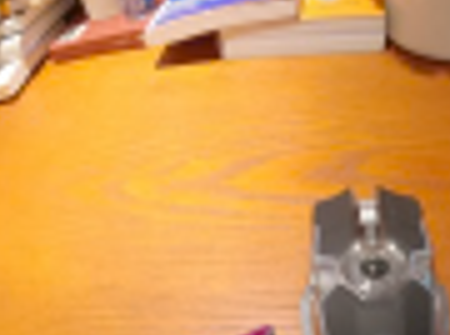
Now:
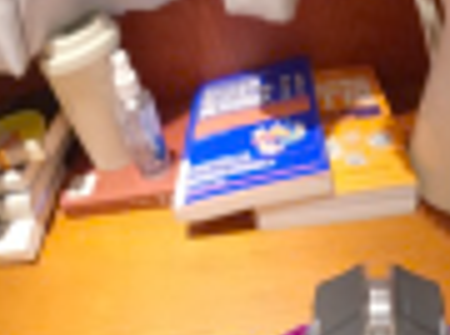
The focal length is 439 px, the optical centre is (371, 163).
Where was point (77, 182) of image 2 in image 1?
[70, 31]
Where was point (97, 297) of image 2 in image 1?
[60, 118]
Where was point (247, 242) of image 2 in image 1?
[211, 69]
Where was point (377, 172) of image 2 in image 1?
[346, 6]
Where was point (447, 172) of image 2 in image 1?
[416, 10]
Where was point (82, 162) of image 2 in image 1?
[78, 15]
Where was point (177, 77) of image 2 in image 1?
out of view
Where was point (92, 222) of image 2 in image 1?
[76, 66]
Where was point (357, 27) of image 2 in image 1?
out of view
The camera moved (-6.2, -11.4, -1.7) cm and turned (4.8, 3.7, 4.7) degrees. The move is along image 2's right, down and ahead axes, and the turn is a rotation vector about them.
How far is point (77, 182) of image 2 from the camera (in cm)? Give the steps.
In image 1: (70, 31)
Lens distortion: too large to triangulate
Depth ≈ 41.4 cm
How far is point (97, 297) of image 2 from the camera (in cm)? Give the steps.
In image 1: (60, 118)
Lens distortion: too large to triangulate
Depth ≈ 33.4 cm
